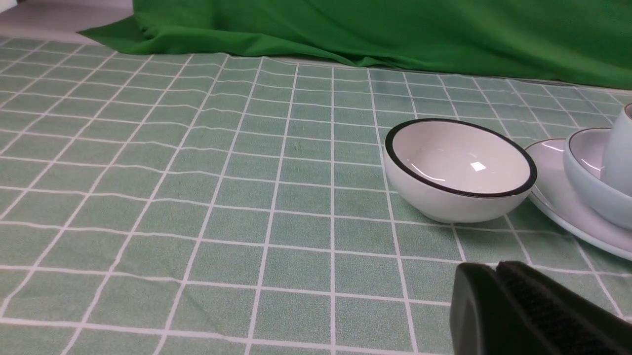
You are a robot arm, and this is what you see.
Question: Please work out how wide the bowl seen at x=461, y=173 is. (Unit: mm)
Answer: 112 millimeters

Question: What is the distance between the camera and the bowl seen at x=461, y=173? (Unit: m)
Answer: 0.382 meters

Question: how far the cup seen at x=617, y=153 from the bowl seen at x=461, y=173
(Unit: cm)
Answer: 11.7 centimeters

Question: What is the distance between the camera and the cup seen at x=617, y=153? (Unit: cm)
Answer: 35.1 centimeters

